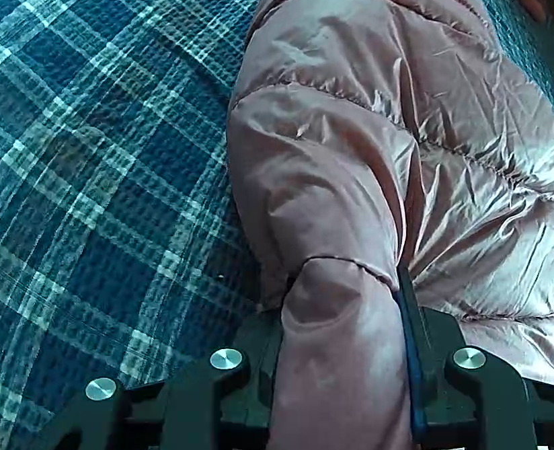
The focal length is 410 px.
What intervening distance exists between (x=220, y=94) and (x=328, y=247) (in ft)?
0.352

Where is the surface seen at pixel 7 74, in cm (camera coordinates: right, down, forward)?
(-9.5, -4.7, 11.4)

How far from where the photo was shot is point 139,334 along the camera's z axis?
0.121 meters

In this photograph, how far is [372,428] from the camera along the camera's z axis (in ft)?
0.235

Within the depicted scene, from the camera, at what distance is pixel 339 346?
78mm

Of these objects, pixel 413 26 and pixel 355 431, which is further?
pixel 413 26

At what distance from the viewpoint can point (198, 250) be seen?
0.143 metres

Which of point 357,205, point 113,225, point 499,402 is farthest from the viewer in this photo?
point 113,225

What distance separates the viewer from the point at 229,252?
0.149 metres

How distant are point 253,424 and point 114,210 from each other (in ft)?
0.281

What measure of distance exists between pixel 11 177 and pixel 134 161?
45 mm

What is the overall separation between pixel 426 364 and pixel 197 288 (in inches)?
3.25

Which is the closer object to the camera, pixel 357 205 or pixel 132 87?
pixel 357 205

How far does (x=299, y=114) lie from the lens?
10.2 cm

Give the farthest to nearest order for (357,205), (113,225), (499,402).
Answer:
(113,225) → (357,205) → (499,402)

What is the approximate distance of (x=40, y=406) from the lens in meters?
0.095

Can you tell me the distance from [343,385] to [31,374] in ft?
0.283

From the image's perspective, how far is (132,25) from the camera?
151 mm

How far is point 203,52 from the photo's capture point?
0.559 ft

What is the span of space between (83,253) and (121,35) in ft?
0.290

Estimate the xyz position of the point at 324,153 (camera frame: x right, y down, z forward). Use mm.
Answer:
(11, -17, 98)

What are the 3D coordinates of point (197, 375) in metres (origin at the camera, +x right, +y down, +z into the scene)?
(-0.017, 0.030, 0.078)

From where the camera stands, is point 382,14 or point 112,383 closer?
point 112,383
